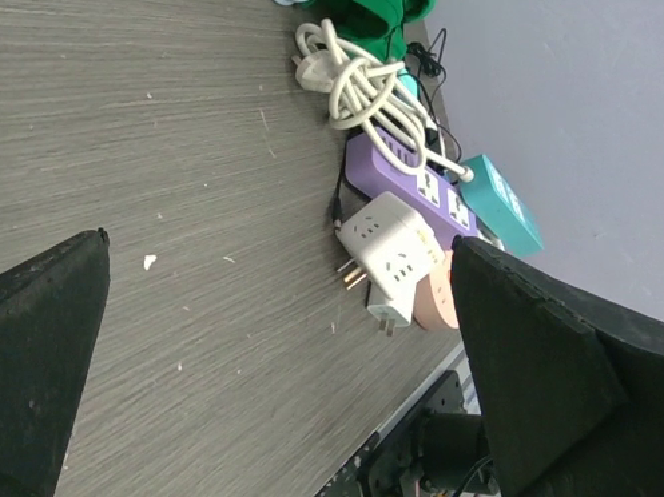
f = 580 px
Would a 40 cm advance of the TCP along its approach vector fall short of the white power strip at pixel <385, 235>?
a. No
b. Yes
a.
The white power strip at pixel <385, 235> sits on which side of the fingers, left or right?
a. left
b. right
b.
